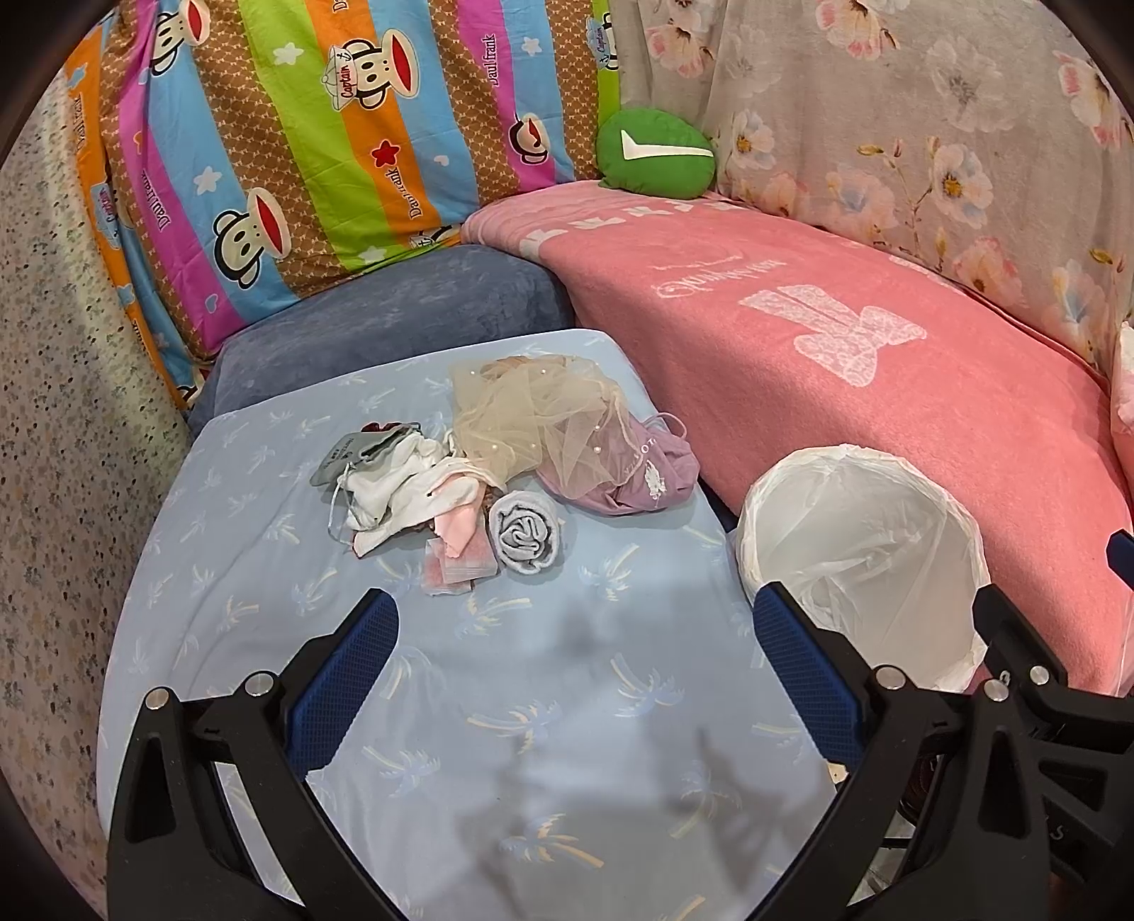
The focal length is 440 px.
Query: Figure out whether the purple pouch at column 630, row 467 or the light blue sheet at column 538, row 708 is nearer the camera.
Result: light blue sheet
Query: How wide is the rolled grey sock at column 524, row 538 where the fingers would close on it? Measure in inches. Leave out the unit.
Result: 2.0
